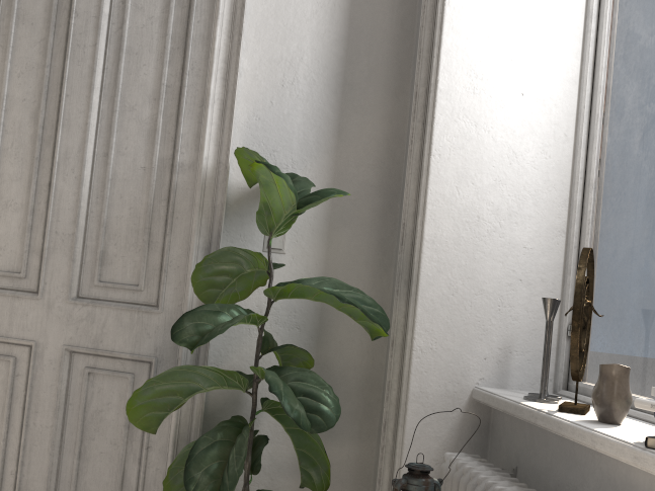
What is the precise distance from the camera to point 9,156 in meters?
3.34

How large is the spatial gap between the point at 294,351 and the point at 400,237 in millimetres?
506

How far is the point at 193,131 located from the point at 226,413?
39.0 inches

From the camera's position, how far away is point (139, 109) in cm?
321

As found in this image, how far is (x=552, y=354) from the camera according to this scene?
9.42 feet

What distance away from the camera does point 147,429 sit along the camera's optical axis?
9.35 ft

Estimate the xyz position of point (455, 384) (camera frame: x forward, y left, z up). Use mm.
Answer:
(2823, -394, -431)

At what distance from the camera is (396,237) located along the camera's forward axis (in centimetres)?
319

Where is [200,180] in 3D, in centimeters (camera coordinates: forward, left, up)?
(309, 44, 22)

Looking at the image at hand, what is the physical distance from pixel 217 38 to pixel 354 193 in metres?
0.73

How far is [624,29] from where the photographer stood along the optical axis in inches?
109

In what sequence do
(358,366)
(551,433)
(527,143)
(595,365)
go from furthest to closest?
(358,366), (527,143), (595,365), (551,433)

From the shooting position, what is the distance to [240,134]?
3.13 metres

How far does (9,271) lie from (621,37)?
226 centimetres

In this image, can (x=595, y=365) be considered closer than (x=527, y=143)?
Yes

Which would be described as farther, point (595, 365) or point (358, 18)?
point (358, 18)

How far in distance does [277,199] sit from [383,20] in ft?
3.02

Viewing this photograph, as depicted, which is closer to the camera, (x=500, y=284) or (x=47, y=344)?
(x=500, y=284)

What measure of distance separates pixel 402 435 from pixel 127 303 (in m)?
1.08

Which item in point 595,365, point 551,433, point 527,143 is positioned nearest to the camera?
point 551,433

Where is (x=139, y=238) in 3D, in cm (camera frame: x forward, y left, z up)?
(317, 67, 3)

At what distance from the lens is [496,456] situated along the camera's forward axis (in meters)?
2.76

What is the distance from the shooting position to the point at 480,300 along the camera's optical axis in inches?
112
